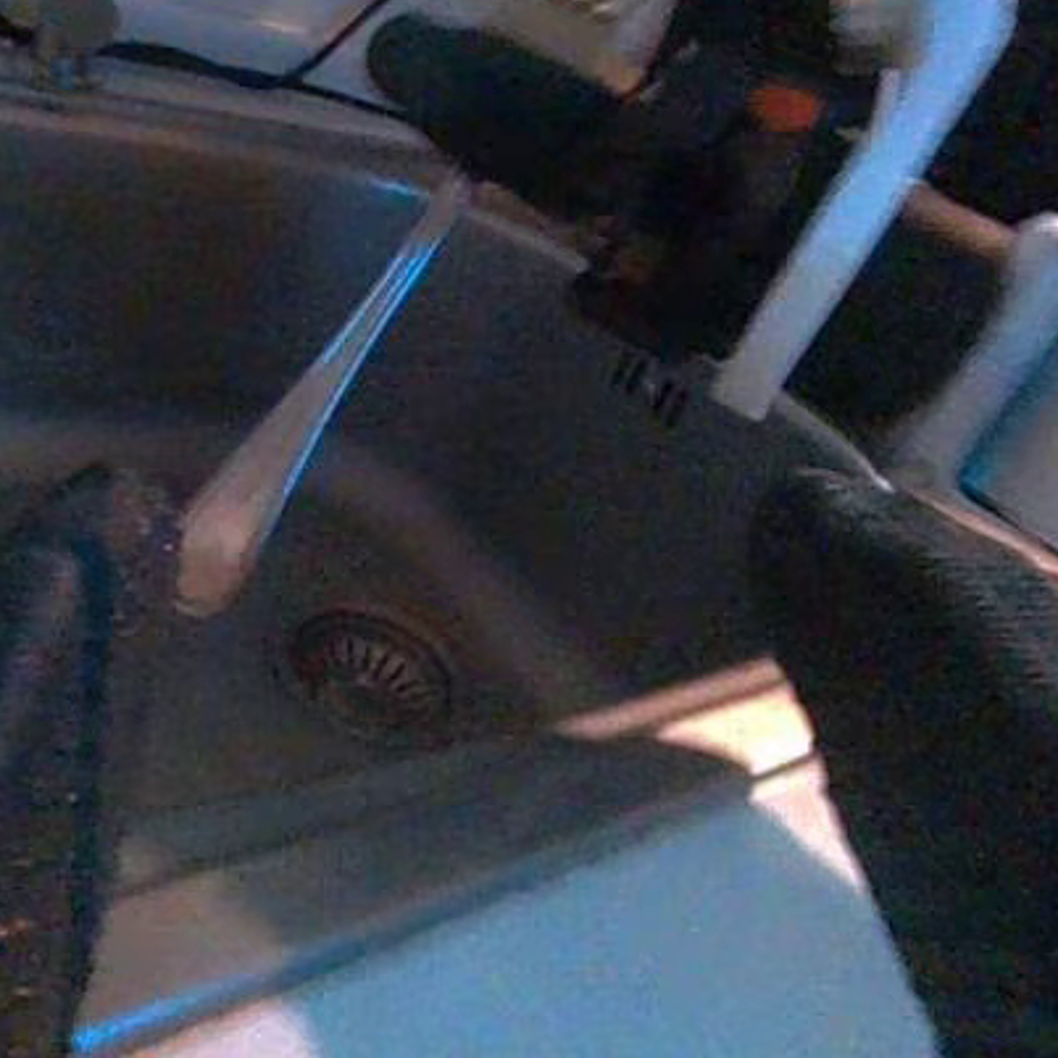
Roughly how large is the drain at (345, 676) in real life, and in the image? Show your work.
Actual span: about 8.4 cm
Endpoints: (282, 676), (451, 676)
Span in the image = 451 - 282 = 169 px
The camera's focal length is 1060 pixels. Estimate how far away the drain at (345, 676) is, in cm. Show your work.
Distance = focal length * actual span / span in the image = 1060 * 8.4 / 169 = 52.7 cm
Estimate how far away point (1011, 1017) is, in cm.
6.6
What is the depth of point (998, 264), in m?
0.154
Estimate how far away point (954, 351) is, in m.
0.159
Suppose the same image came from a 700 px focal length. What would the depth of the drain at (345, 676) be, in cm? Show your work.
Distance = focal length * actual span / span in the image = 700 * 8.4 / 169 = 34.8 cm
